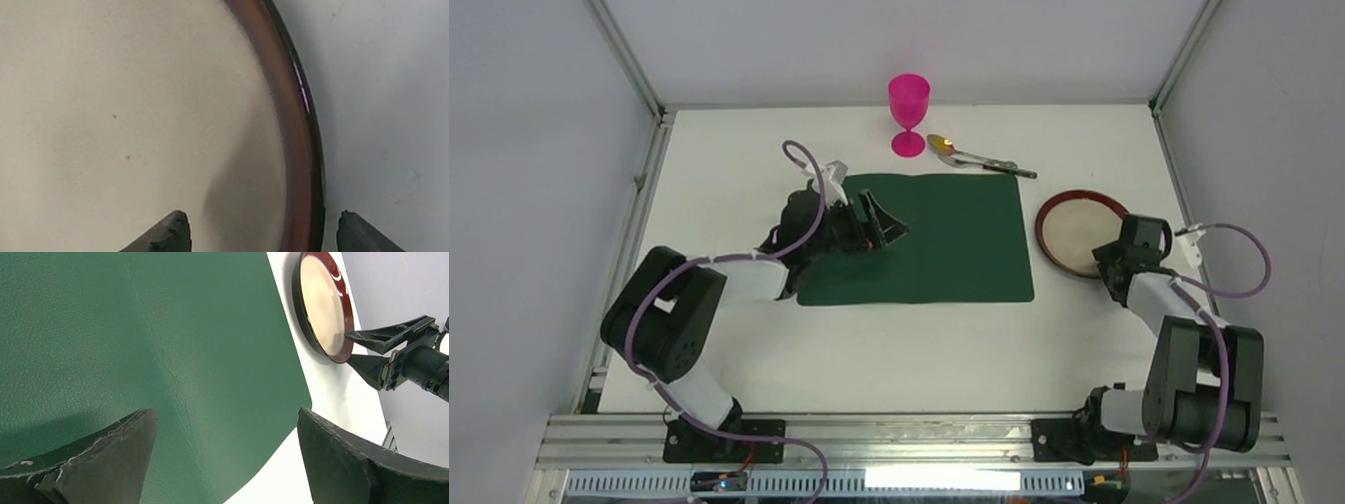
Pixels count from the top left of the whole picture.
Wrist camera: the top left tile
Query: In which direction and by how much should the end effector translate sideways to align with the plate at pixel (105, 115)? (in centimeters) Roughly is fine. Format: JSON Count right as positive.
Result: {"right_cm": -6}
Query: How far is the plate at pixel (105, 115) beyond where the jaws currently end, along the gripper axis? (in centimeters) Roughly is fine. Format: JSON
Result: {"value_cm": 5}
